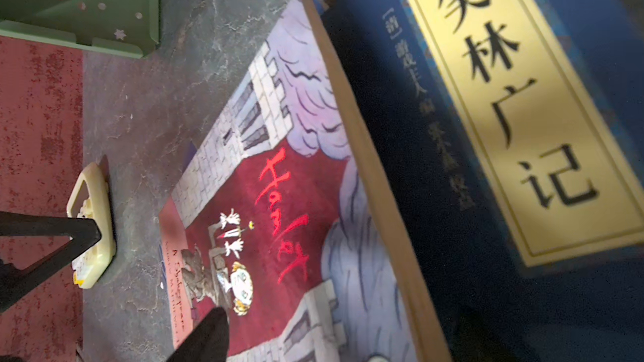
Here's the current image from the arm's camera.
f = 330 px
how much to move the arm left or right and up or down so it lines up with the yellow title label at (576, 207)
Roughly is fine.
=> 2 inches to the right / 1 inch up
If I'm looking through this camera, how far away is the yellow title label at (576, 207)? Roughly is fine.
=> 3 inches
